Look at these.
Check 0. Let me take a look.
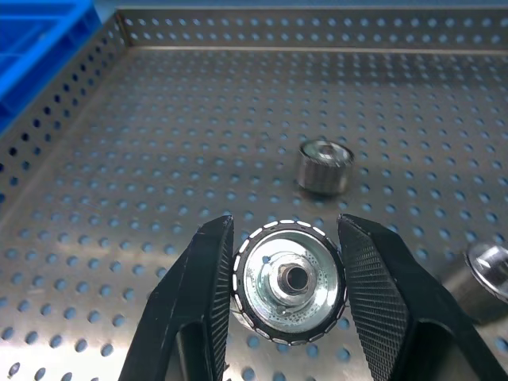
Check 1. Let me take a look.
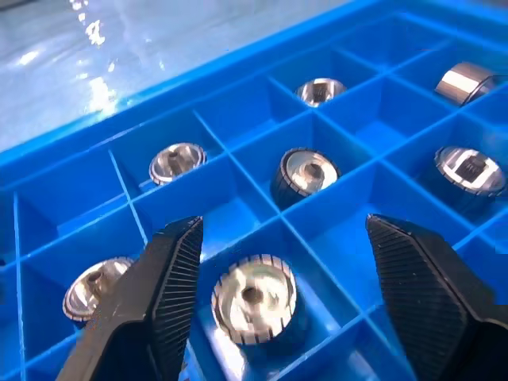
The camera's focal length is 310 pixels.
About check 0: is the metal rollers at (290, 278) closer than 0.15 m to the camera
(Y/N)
Y.
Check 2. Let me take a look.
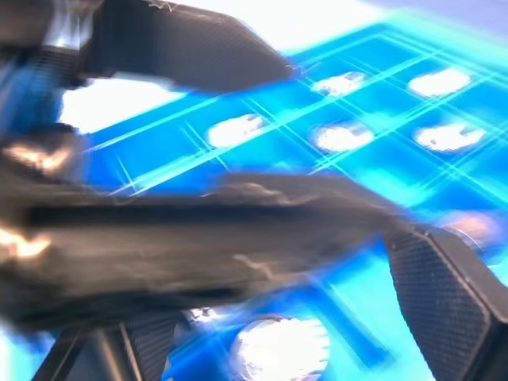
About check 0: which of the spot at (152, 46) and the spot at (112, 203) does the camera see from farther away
The spot at (152, 46) is further away.
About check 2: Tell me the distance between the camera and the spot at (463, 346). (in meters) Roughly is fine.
0.06 m.
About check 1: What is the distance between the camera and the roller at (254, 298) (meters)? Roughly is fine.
Roughly 0.13 m from the viewpoint.
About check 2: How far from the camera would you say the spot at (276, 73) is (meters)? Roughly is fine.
Close to 0.12 m.
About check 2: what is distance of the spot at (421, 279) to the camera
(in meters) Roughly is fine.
Estimated at 0.08 m.
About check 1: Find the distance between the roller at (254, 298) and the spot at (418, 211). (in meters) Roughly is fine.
roughly 0.09 m
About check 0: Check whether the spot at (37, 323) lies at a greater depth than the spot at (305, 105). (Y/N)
N.
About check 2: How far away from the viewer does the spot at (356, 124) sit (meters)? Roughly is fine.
The depth is 0.24 m.
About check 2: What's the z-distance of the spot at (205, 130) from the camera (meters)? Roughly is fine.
About 0.24 m.
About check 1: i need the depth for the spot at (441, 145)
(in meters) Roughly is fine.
The camera is 0.17 m from the spot at (441, 145).
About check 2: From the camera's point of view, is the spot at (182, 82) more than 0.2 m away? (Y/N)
N.
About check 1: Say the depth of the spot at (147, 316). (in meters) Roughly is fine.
0.06 m, roughly.
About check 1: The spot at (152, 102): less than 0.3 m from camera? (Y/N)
Y.
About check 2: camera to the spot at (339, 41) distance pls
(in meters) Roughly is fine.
0.28 m from the camera.
